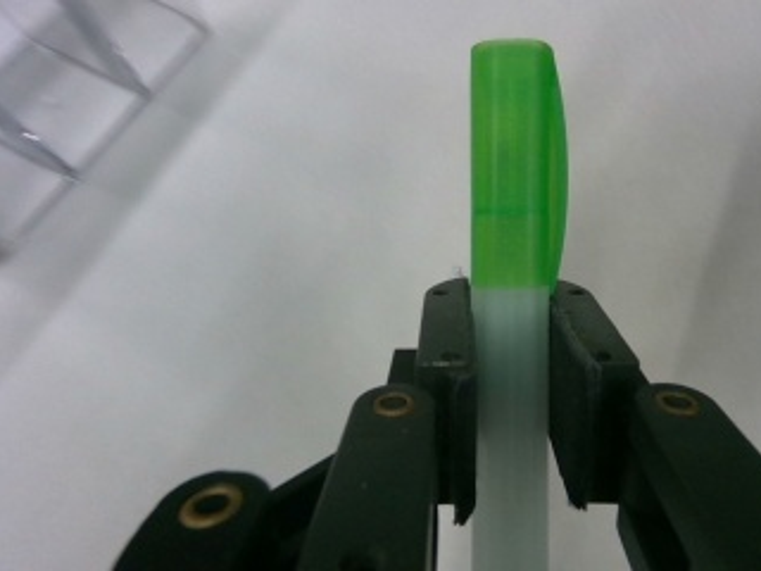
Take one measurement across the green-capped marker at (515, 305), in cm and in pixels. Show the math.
True size ≈ 1.4 cm
Edge pixels: (474, 305), (548, 305)
Size in the image = 548 − 474 = 74 px
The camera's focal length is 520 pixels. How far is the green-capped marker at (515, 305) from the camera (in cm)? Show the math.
Distance = focal length × true size / size in the image = 520 × 1.4 / 74 = 9.8 cm
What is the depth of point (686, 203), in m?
0.21
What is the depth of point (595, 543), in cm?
16.0
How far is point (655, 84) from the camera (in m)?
0.23
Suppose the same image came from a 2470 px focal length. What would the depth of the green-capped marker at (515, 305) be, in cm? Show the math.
Distance = focal length × true size / size in the image = 2470 × 1.4 / 74 = 46.7 cm
